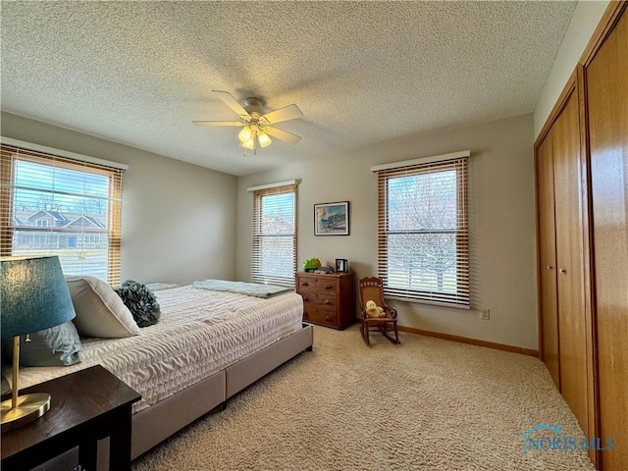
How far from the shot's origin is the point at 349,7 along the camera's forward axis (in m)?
1.53

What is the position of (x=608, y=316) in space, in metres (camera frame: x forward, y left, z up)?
(1.25, -1.41, -0.39)

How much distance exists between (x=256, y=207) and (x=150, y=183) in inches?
68.7

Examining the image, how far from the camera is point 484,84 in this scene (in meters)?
2.29

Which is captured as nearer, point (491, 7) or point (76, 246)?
point (491, 7)

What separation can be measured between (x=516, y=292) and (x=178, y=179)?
15.9 feet

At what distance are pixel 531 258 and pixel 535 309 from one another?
1.74ft

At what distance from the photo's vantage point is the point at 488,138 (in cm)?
300

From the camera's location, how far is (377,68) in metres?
2.05

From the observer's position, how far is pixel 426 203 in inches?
132

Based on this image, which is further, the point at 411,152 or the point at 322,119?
the point at 411,152

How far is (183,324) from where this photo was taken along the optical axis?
1.87m

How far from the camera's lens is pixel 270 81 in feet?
7.22

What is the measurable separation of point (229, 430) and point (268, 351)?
659 mm

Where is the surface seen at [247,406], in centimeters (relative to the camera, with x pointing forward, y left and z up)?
(188, 48, -124)

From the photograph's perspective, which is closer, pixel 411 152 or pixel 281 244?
pixel 411 152

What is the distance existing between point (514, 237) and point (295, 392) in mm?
2738

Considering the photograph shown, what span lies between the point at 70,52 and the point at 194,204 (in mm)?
2727

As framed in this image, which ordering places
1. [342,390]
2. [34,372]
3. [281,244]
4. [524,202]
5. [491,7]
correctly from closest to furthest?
1. [34,372]
2. [491,7]
3. [342,390]
4. [524,202]
5. [281,244]

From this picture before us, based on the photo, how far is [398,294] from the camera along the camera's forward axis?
3.47 m

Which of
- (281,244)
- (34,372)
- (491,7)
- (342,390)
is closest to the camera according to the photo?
(34,372)

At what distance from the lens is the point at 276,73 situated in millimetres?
2090

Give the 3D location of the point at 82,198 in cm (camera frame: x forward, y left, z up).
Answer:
(319, 283, 45)
